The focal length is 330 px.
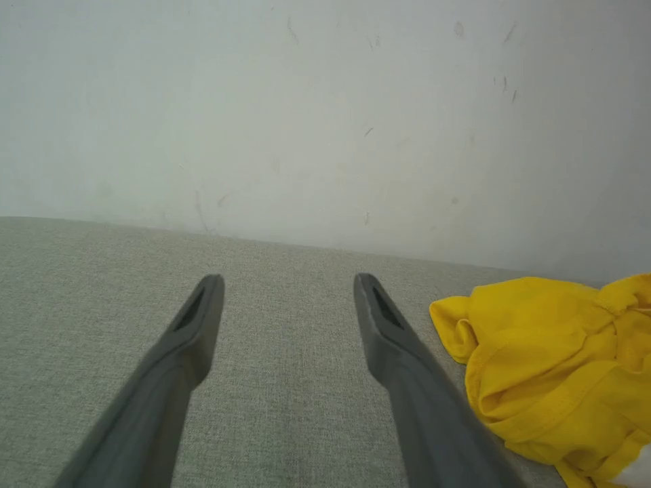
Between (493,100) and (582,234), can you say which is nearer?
(493,100)

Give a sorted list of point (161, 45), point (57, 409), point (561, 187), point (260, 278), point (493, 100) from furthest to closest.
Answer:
point (561, 187) > point (493, 100) > point (161, 45) > point (260, 278) > point (57, 409)

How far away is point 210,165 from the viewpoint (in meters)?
0.467

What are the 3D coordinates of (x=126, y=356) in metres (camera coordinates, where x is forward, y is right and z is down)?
(0.203, -0.126, 0.072)

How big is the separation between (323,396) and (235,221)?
0.362 metres

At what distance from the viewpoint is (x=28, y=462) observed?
144mm

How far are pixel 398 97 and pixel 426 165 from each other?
0.103 metres

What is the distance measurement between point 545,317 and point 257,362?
0.185 m

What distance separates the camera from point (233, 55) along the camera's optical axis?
0.399 meters

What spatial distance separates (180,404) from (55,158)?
0.544 metres

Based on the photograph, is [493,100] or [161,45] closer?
[161,45]

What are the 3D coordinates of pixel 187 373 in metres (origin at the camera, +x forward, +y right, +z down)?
(0.074, -0.031, 0.030)

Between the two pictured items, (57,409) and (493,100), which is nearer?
(57,409)

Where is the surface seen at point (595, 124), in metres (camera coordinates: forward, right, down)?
(0.463, 0.367, -0.163)

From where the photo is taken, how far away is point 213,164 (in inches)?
18.35

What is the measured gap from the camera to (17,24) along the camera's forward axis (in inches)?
14.23

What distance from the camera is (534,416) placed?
0.176 meters

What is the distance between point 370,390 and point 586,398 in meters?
0.110

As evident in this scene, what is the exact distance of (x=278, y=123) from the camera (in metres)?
0.443

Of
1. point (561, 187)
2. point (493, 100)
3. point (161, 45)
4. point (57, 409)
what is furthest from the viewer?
point (561, 187)

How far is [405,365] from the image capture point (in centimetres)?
7.6

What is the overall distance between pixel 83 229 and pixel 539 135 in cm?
58.9

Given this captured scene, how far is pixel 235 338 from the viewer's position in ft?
0.759
